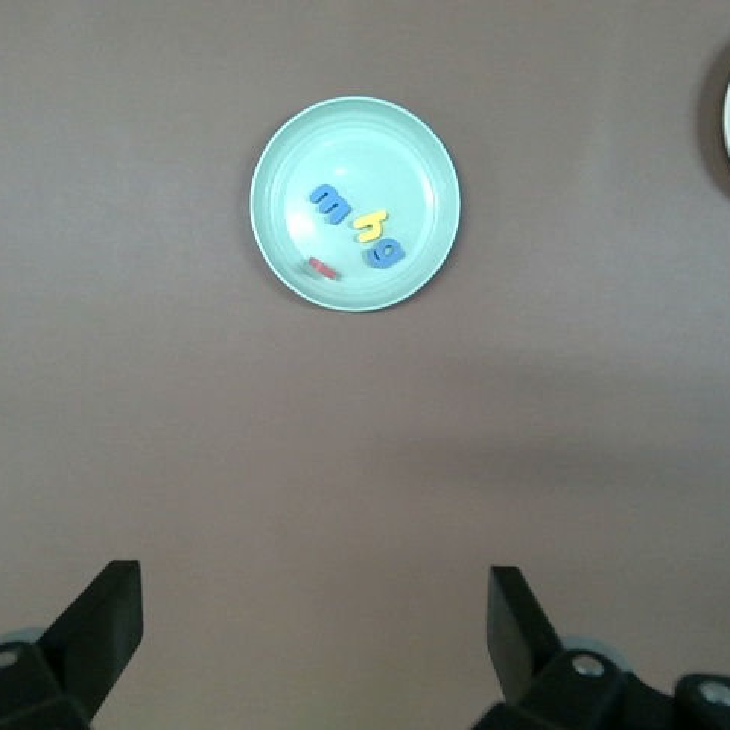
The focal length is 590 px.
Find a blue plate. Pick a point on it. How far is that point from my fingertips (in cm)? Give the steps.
Where the fingertips would meet: pixel (316, 594), depth: about 16.4 cm
Blue plate: pixel (353, 158), depth: about 57.4 cm
Forward = object depth - fingertip depth = 57.4 - 16.4 = 41.0 cm
Right of the fingertips: about 1.1 cm
Down from the fingertips: about -27.0 cm
Total distance = sqrt(forward^2 + right^2 + down^2) = sqrt(41.0^2 + 1.1^2 + (-27.0)^2) = 49.1 cm
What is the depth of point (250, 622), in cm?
64.5
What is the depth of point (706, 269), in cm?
60.2
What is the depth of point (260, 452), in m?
0.618
